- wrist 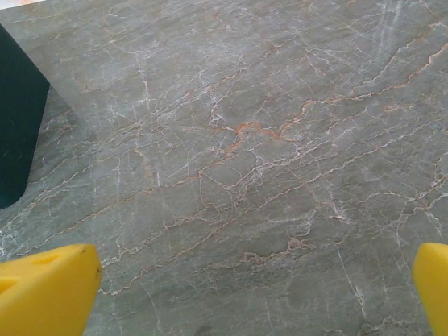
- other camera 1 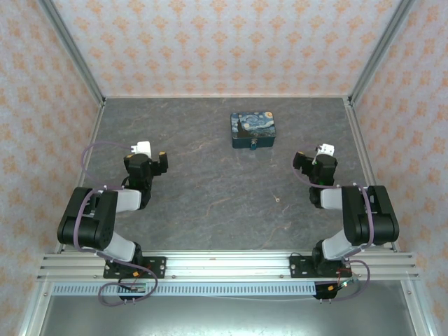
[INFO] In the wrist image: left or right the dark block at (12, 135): Left.
